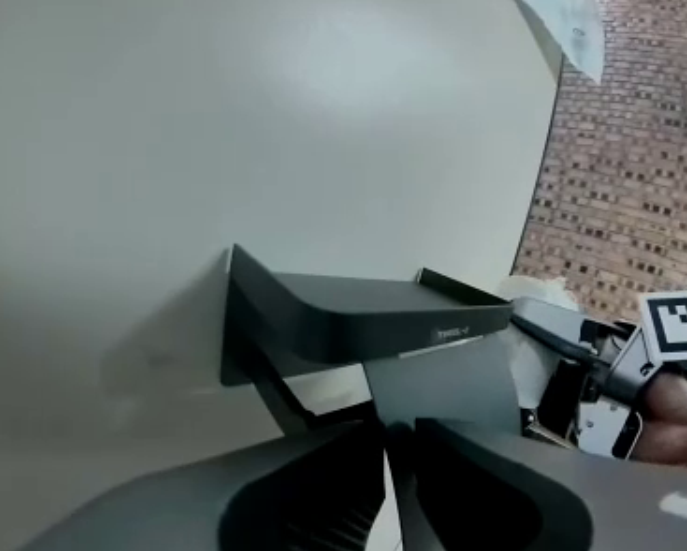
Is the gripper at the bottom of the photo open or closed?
Nearly closed
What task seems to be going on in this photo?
Handling a dark shelf-like holder
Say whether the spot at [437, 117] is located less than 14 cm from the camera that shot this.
nope
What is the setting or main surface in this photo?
There is a smooth, pale surface with a brown brick- or tile-patterned area beyond its edge.
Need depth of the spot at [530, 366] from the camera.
20.4 cm
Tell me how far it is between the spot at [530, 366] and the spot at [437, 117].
23.7 cm
